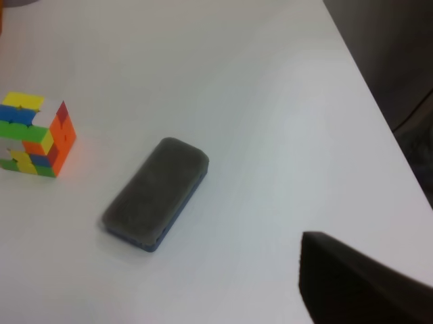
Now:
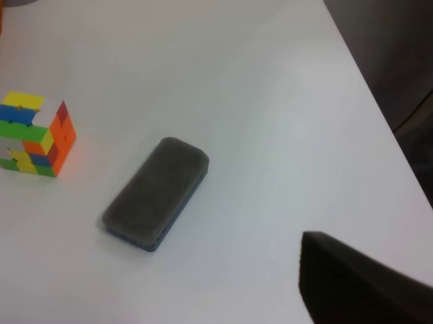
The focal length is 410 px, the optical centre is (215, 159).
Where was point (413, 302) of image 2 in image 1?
on the gripper
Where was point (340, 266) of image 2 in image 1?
on the gripper
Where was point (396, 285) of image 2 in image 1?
on the gripper
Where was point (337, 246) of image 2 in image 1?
on the gripper
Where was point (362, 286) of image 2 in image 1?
on the gripper
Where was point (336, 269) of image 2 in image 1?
on the gripper
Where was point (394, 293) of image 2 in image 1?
on the gripper
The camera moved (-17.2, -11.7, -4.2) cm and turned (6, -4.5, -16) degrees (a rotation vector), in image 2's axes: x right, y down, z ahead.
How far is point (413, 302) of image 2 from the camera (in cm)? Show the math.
Match in image 1: it moves with the camera, so can't triangulate
Depth by eye ≈ 8.0 cm
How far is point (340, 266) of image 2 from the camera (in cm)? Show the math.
Match in image 1: it moves with the camera, so can't triangulate
Depth by eye ≈ 9.8 cm
